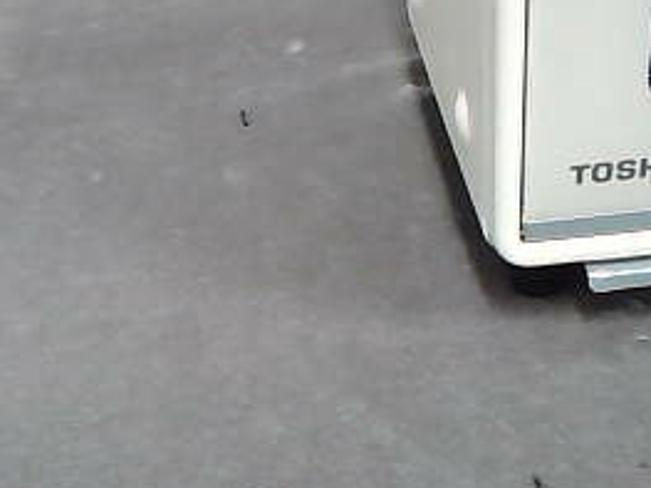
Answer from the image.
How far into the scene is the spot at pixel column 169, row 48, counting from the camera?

59.6 centimetres

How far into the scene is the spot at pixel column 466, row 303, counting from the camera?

37.0 centimetres

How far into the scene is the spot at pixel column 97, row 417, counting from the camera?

33.5 centimetres

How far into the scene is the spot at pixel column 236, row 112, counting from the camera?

51.9 centimetres

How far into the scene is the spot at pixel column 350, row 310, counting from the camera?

37.3 centimetres

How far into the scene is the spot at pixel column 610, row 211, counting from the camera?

33.5 centimetres

